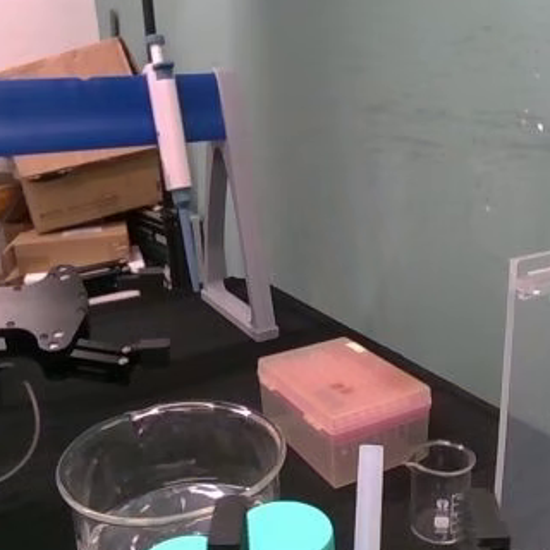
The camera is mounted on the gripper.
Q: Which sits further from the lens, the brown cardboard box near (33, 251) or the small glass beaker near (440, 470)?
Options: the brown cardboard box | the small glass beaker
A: the brown cardboard box
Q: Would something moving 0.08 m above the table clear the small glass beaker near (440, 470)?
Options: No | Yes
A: Yes
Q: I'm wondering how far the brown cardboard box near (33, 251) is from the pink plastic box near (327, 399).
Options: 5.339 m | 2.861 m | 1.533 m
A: 1.533 m
